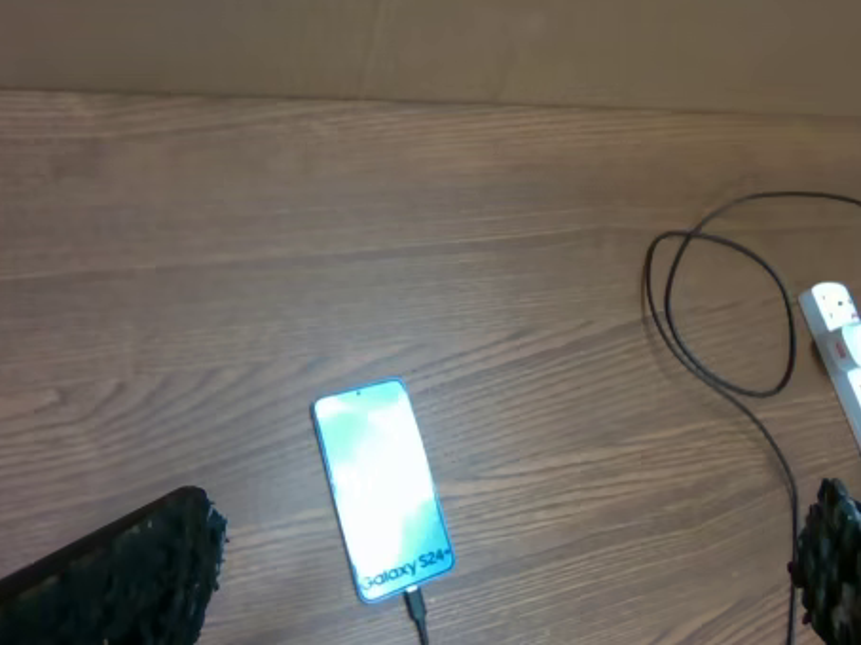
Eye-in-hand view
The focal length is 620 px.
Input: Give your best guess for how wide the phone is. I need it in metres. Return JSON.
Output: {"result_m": 0.076}
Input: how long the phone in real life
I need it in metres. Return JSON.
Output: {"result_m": 0.155}
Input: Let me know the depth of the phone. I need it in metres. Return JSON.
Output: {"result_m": 0.480}
